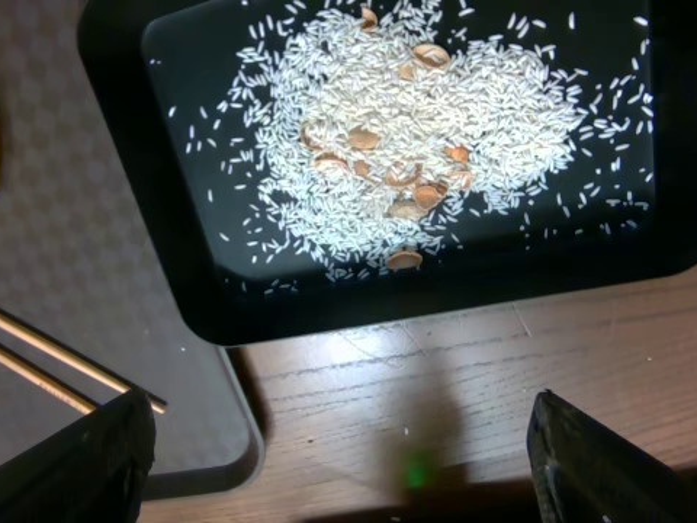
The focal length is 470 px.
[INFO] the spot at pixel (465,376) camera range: 11.9 inches
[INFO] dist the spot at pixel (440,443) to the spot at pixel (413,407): 1.4 inches
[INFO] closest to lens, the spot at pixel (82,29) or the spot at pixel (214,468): the spot at pixel (82,29)
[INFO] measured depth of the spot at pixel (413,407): 12.4 inches
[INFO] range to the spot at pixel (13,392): 13.6 inches
